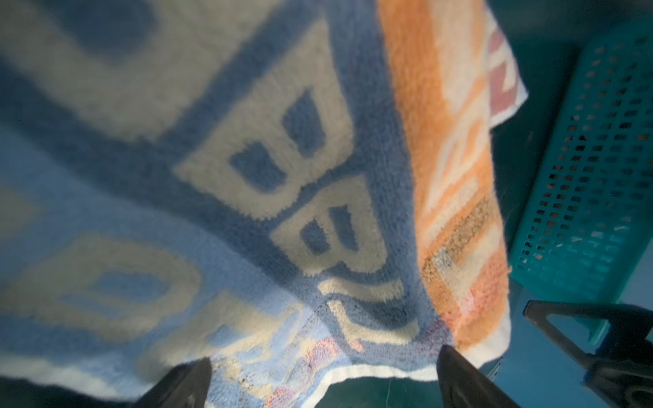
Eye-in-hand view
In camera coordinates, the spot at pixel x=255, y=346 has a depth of 9.9 cm.
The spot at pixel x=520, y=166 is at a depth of 25.5 cm.
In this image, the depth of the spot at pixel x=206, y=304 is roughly 8.3 cm.
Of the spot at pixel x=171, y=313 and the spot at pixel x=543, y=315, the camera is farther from the spot at pixel x=543, y=315.
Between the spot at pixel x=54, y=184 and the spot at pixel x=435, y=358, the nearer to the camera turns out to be the spot at pixel x=54, y=184.
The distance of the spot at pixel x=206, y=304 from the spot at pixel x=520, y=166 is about 32.4 cm.
